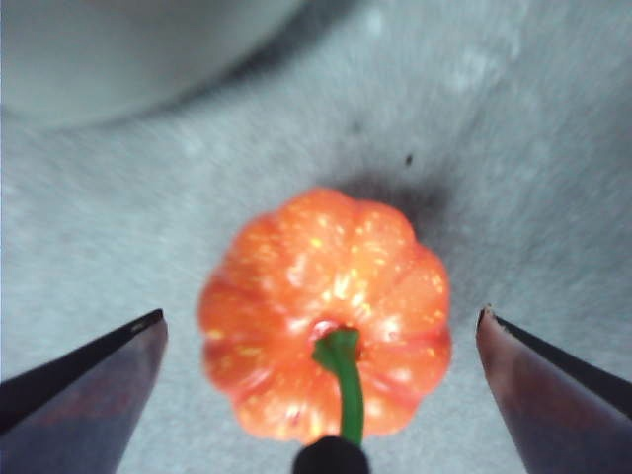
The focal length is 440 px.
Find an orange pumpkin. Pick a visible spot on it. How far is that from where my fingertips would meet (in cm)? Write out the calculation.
Where the fingertips would meet: pixel (323, 321), depth ≈ 13.4 cm
Orange pumpkin: pixel (330, 262), depth ≈ 12.8 cm
Ahead = object depth − fingertip depth = 12.8 − 13.4 = -0.6 cm
Right of the fingertips ≈ 0.2 cm
Down from the fingertips ≈ -1.8 cm
Total distance = √(ahead² + right² + down²) = √((-0.6)² + 0.2² + (-1.8)²) = 1.9 cm
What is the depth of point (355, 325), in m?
0.13
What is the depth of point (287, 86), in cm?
18.2
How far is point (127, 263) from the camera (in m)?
0.19
